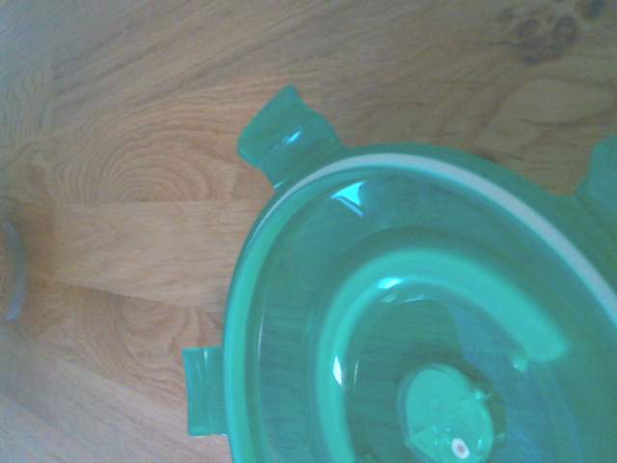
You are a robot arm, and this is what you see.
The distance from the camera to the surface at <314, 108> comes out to 21.6 cm.
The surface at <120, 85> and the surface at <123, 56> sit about 1.6 cm from each other.
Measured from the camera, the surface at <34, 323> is 41.9 cm away.
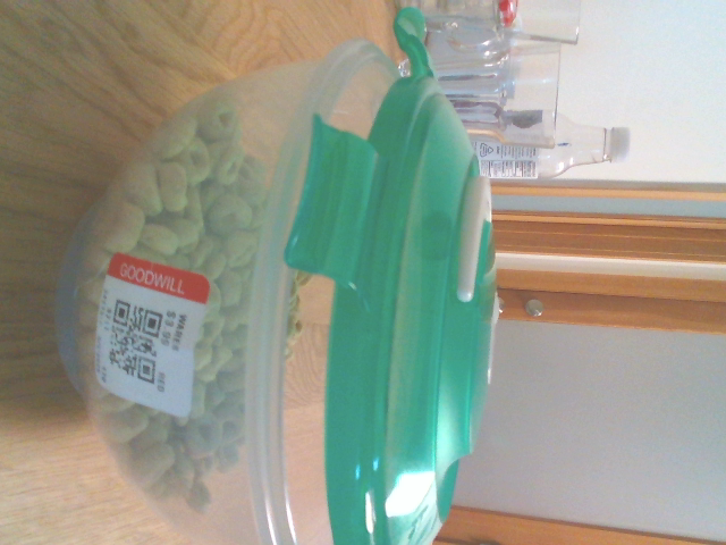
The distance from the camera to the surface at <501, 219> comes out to 232.1 cm.
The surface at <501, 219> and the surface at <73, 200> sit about 218.2 cm from each other.
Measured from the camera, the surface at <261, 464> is 14.7 cm away.
